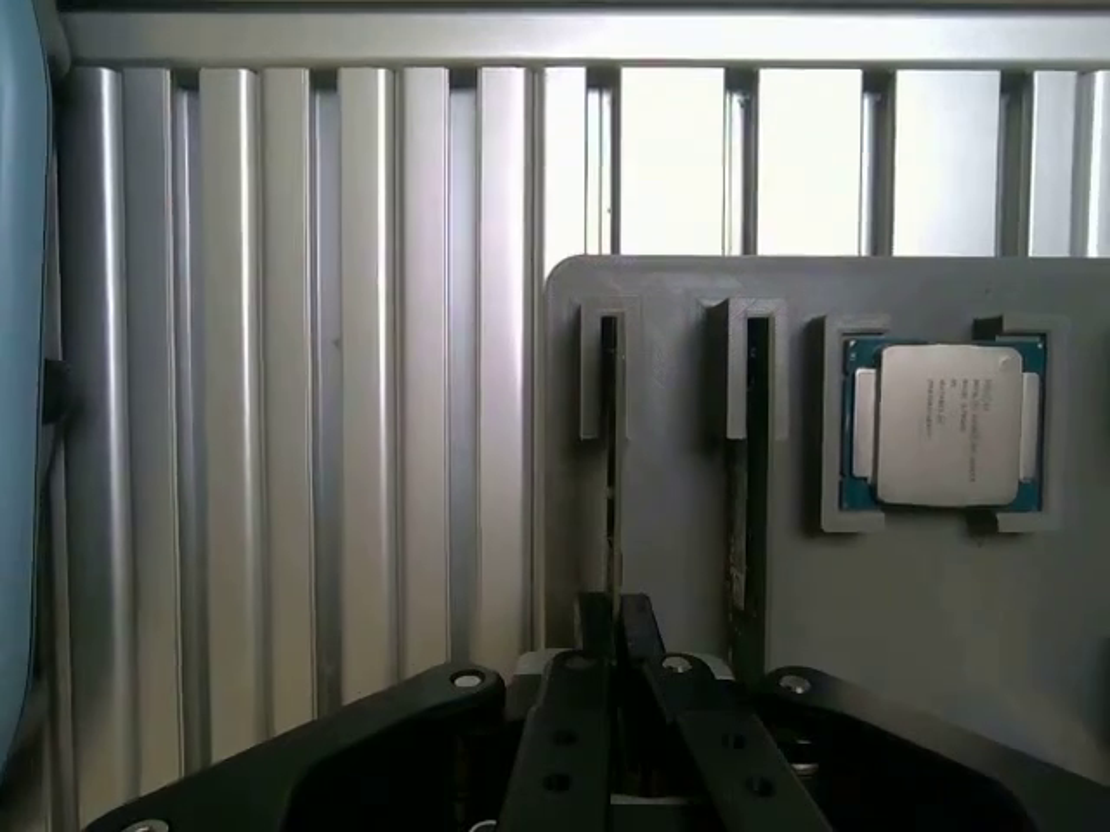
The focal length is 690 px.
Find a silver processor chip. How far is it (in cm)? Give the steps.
Location: (949, 397)
Edge pixels: (949, 345), (949, 505)
Size in the image = 505 − 345 = 160 px
True size ≈ 4.1 cm
Depth = focal length × true size / size in the image = 690 × 4.1 / 160 = 17.7 cm
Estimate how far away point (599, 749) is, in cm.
8.4
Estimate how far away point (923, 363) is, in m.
0.175
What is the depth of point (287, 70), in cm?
19.5
